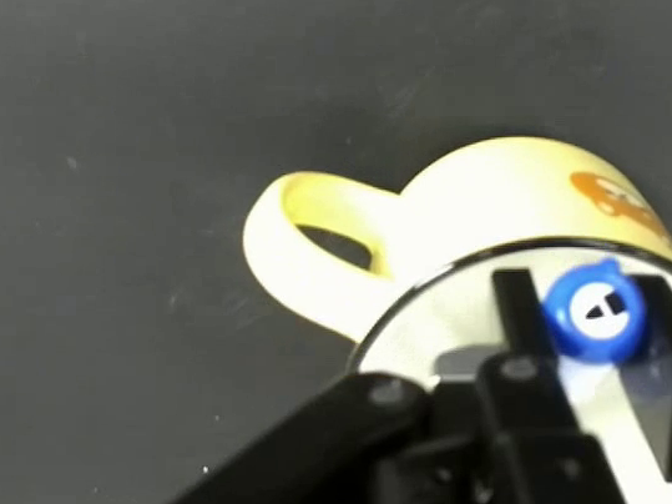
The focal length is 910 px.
**Less than 40 cm from the camera: is that where the marker at pixel x=596, y=315 is?**
yes

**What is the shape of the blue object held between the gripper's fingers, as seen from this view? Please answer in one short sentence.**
The blue object appears round, with a small protrusion on its edge.

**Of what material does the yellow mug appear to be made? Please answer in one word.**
Ceramic

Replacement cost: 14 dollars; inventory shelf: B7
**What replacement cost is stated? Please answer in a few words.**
14 dollars

**Now find how far the spot at x=233, y=428 is from the marker at pixel x=596, y=315. Round it.**
roughly 19 cm

**I want to know how far the spot at x=233, y=428 is from the camera. Round it.**
roughly 32 cm

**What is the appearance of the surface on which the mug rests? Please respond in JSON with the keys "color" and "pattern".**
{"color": "dark gray", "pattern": "plain"}

